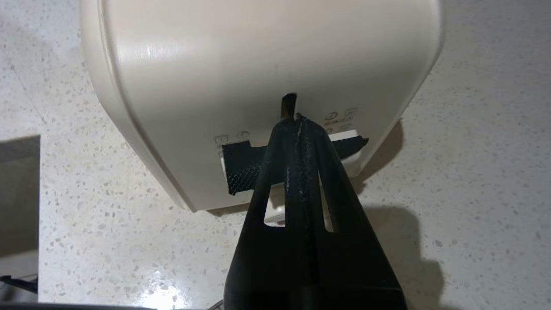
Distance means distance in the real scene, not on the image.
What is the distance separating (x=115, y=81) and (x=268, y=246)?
66 millimetres

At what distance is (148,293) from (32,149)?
15.9 cm

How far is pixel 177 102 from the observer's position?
0.10 meters

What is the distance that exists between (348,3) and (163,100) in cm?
6.6

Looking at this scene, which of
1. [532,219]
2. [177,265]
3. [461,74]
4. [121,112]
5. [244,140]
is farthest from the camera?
[461,74]

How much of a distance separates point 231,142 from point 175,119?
0.03m

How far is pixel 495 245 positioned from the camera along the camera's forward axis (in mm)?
249

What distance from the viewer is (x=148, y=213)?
239 mm

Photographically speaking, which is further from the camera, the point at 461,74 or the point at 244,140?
the point at 461,74

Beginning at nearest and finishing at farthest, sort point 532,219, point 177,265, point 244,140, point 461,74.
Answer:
point 244,140 < point 177,265 < point 532,219 < point 461,74

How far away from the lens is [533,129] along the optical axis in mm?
287

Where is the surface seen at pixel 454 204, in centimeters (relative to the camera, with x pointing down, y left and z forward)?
(3.8, -13.8, 25.9)

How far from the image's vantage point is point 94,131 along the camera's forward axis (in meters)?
0.26

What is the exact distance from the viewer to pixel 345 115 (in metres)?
0.13

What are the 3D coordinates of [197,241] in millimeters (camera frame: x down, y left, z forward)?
(62, 57, 235)

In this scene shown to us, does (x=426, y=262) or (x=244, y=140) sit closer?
(x=244, y=140)

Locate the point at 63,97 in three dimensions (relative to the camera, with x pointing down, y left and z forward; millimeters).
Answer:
(-48, 179, 267)

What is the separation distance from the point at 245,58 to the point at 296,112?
28 millimetres

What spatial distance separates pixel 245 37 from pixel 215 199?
0.11 meters

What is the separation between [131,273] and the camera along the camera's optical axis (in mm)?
225

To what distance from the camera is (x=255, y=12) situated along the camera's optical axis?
10.0 centimetres

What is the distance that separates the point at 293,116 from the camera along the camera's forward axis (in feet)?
0.38

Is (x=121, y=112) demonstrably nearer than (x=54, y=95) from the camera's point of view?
Yes
